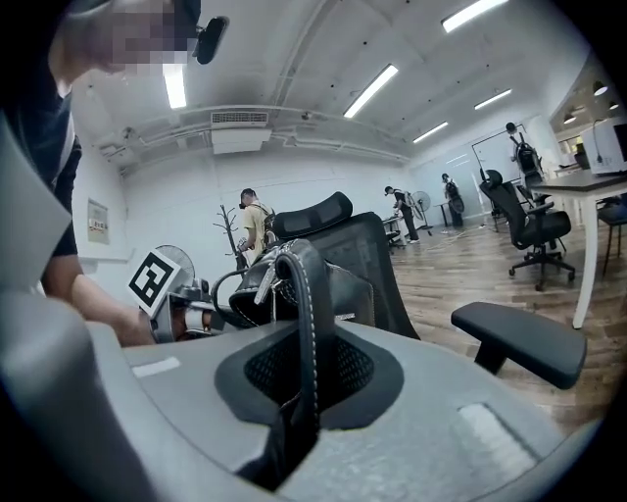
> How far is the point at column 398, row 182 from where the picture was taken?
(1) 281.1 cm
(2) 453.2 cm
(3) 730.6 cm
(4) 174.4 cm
(2)
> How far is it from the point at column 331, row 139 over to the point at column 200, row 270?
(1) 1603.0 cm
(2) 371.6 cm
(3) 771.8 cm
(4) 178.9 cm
(2)
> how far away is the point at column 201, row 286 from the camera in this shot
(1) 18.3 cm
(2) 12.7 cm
(1)
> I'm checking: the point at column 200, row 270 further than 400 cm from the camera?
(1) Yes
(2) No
(2)
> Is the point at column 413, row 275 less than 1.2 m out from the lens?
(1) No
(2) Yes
(1)
